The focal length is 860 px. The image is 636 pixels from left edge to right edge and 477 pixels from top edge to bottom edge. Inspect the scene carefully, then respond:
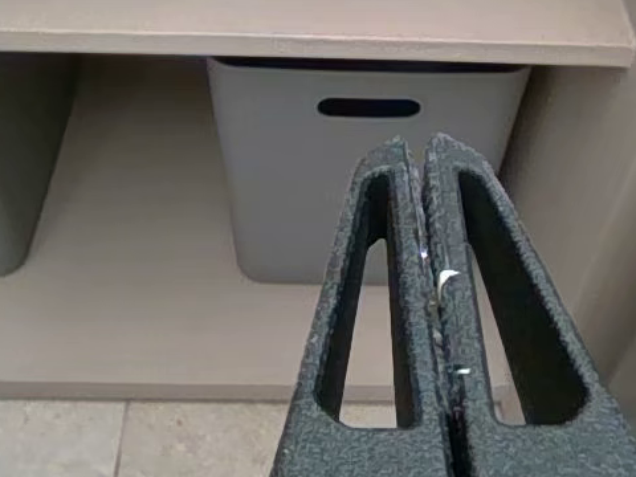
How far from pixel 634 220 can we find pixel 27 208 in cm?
58.1

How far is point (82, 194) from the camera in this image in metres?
0.926

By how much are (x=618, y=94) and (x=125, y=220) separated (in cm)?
55.6

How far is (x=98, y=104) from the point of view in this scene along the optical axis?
1.006 metres

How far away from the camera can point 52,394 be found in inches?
32.16

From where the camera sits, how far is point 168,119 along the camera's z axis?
3.265ft

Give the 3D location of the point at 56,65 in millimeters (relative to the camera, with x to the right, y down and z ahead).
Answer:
(-286, -189, 931)

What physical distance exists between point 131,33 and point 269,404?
0.445 meters

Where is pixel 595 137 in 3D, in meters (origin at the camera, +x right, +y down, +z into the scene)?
(0.183, -0.067, 0.557)

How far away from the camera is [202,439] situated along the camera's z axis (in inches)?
31.60

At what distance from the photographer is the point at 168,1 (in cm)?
50.0

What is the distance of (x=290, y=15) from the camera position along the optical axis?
0.495 m

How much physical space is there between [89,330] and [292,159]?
0.279 metres

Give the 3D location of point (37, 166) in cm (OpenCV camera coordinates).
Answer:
(-28.8, -7.5, 88.2)

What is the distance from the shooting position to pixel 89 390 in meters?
0.814

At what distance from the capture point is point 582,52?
0.489 m

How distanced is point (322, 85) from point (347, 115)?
0.130 feet

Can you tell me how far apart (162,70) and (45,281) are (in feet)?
1.037
